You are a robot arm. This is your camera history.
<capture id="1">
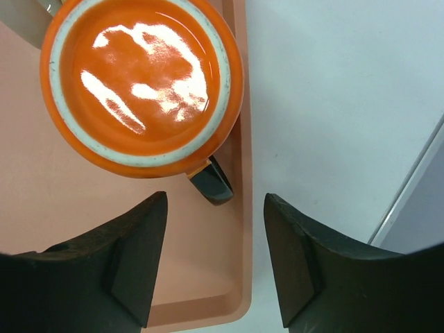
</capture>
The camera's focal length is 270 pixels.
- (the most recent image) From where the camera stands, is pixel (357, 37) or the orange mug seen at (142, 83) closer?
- The orange mug seen at (142, 83)
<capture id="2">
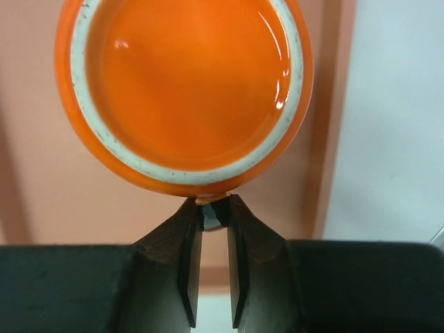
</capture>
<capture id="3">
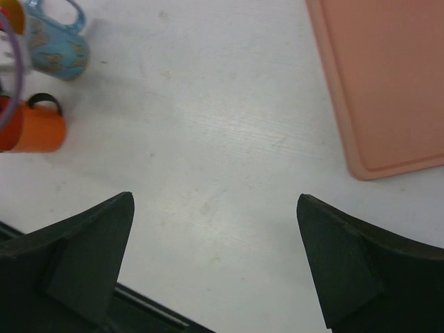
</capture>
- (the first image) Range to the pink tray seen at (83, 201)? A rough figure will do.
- 20 cm
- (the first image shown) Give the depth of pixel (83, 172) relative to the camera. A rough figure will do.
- 20 cm
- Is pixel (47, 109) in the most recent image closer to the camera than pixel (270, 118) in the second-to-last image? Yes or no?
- No
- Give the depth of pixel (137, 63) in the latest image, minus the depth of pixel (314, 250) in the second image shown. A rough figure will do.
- 41 cm
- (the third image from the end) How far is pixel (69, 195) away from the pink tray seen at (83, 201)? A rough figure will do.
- 1 cm
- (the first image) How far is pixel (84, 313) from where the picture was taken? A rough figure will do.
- 6 cm
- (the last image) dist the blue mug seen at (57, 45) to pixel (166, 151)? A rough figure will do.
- 23 cm
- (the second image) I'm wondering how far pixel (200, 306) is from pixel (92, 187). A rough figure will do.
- 14 cm
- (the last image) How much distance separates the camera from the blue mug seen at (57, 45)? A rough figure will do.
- 41 cm
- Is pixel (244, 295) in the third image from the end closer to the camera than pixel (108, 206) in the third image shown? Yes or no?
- No
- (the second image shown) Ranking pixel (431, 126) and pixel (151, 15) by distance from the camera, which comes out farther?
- Pixel (431, 126)
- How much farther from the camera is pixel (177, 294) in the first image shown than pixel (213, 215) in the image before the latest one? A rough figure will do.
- 10 cm
